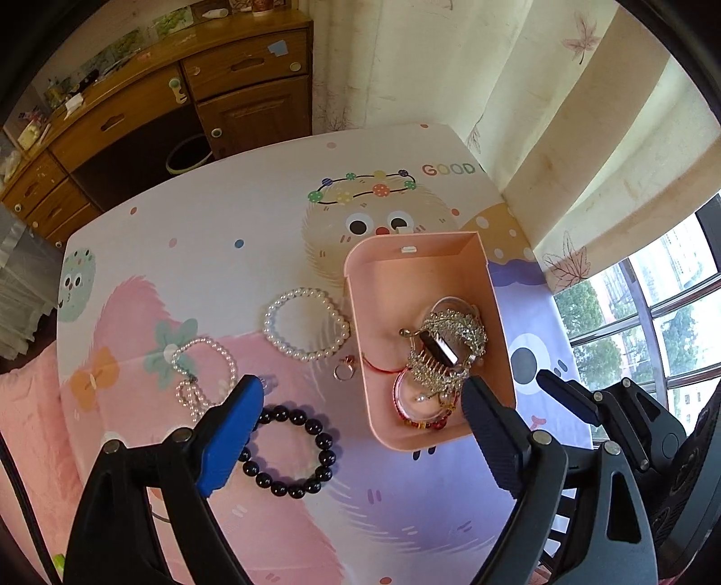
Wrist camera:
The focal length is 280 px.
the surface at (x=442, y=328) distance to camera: 226 millimetres
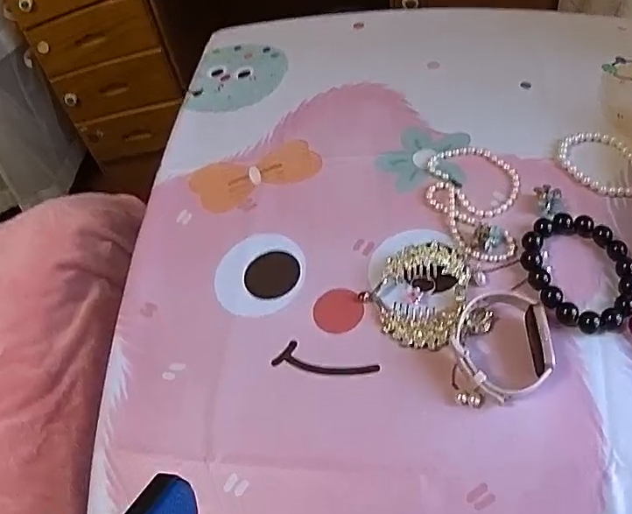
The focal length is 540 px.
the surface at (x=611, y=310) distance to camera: 305 millimetres
